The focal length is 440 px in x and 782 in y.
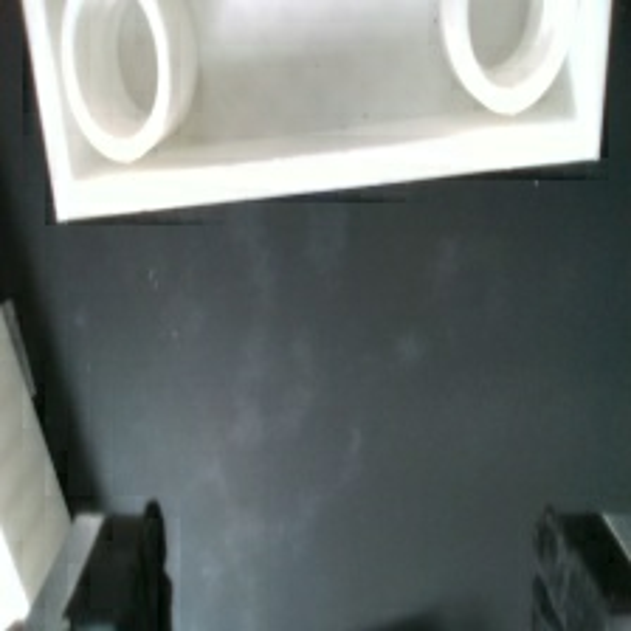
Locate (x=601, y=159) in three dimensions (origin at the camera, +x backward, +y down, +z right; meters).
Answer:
(-0.158, -0.030, 0.099)

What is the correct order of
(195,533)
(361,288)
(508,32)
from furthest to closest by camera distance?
1. (195,533)
2. (361,288)
3. (508,32)

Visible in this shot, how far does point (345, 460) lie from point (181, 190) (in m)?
0.092

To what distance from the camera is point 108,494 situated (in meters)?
0.195

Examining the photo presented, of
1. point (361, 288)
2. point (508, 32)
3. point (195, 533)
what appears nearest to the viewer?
point (508, 32)

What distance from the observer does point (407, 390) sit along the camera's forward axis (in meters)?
0.179

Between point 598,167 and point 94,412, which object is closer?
point 598,167

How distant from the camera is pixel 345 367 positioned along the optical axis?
0.585 feet

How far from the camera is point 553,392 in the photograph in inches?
6.95

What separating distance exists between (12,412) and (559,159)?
0.202m

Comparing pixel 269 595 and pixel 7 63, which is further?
pixel 269 595

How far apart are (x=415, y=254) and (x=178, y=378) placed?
0.099 meters

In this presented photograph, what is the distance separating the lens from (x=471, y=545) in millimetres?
192

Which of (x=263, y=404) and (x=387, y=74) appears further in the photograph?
(x=263, y=404)

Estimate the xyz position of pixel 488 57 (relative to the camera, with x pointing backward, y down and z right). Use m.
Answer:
(-0.148, -0.047, 0.056)

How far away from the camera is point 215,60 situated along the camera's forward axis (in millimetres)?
154

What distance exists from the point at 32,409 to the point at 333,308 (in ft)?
0.420

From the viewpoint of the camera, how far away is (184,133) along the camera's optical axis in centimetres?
15.8

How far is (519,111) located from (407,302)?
5.9 cm

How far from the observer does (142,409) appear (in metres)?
0.186

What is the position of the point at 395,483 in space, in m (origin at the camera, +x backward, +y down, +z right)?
(-0.188, 0.041, 0.032)

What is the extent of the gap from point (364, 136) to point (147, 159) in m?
0.071

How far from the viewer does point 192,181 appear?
5.37 inches
